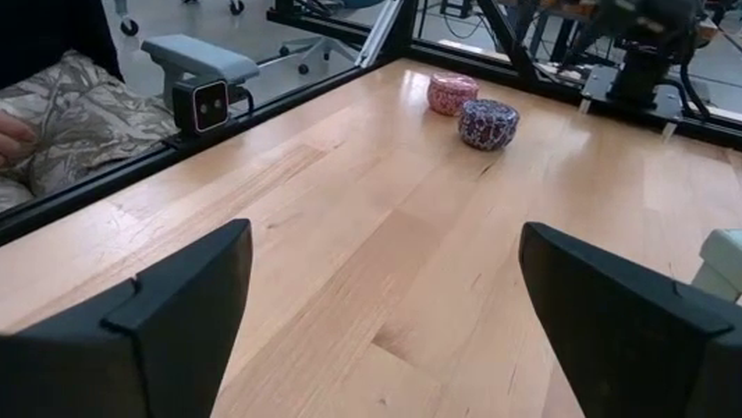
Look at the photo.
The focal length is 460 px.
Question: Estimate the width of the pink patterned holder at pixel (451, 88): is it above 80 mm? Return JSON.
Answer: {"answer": false}

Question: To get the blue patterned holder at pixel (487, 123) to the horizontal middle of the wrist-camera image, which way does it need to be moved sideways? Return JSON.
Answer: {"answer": "left"}

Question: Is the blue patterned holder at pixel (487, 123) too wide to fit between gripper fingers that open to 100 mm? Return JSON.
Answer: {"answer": false}

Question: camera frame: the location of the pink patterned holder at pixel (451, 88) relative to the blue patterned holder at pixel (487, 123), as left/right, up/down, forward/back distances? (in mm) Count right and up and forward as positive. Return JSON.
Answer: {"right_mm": -21, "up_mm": 49, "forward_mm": 76}

